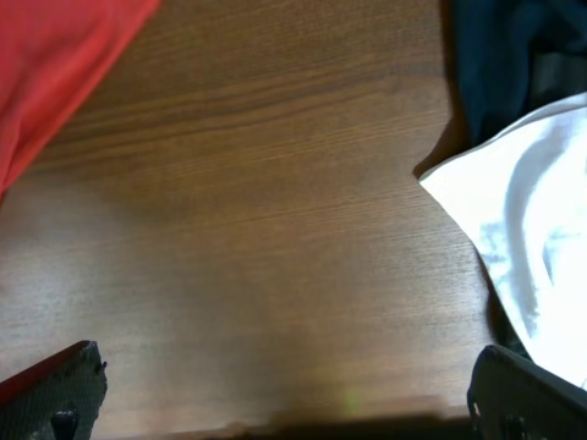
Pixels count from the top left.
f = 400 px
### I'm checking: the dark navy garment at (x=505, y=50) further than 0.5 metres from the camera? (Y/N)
N

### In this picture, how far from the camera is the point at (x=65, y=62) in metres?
~0.271 metres

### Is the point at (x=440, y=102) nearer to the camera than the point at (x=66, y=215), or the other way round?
the point at (x=440, y=102)

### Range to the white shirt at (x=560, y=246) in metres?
~0.253 metres

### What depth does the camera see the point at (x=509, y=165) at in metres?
~0.251 metres

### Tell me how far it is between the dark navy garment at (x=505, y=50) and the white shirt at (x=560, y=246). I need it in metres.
~0.127 metres

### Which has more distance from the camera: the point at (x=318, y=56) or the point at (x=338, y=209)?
the point at (x=338, y=209)

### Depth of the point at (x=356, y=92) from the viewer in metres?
~0.265 metres

